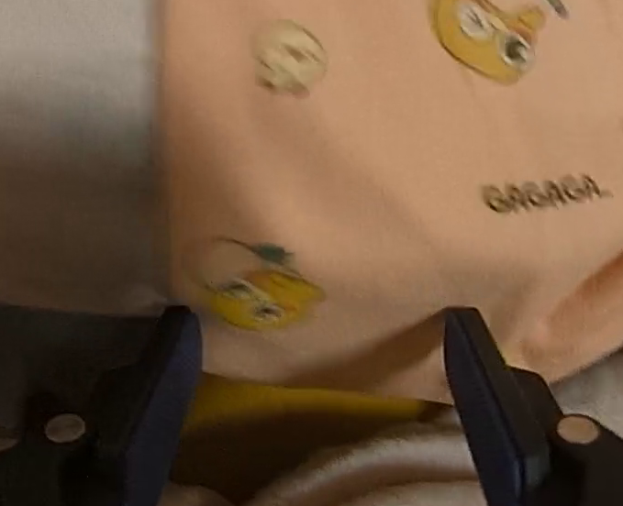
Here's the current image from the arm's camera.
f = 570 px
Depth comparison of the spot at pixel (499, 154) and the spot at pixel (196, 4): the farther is the spot at pixel (499, 154).
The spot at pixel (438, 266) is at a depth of 11 centimeters.
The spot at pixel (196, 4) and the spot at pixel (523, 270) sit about 9 centimeters from each other.
